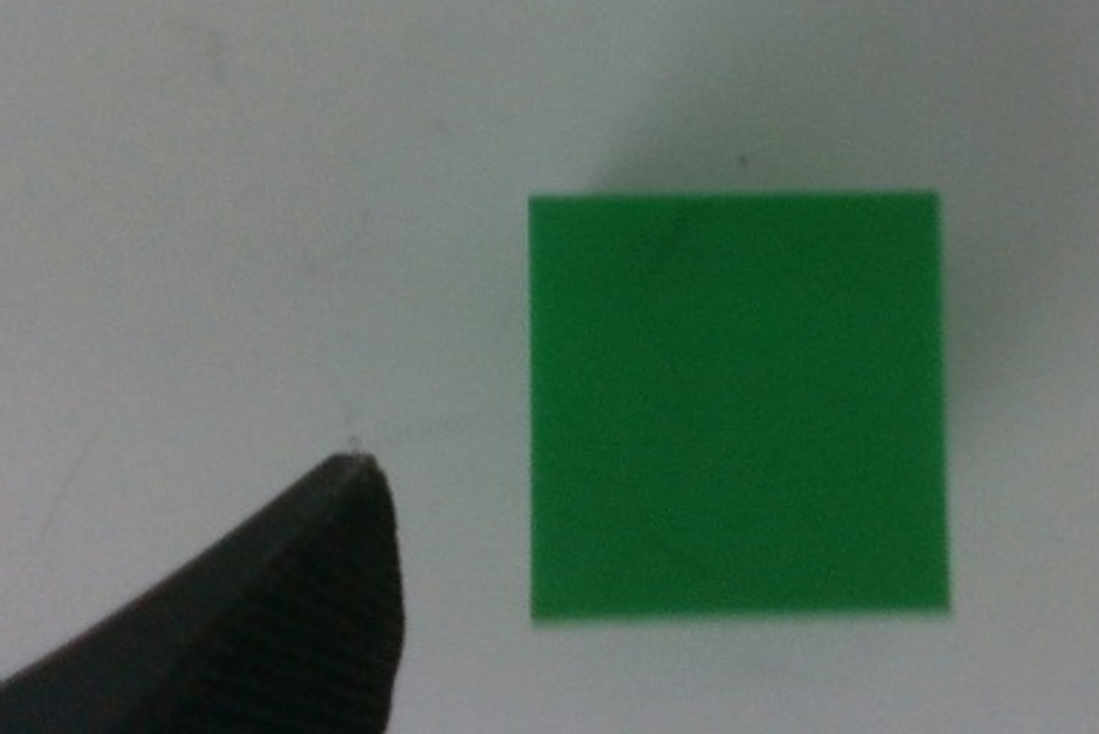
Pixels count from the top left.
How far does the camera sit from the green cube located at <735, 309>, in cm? Estimated at 15.6cm.
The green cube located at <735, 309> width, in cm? The green cube located at <735, 309>: about 5.4cm.
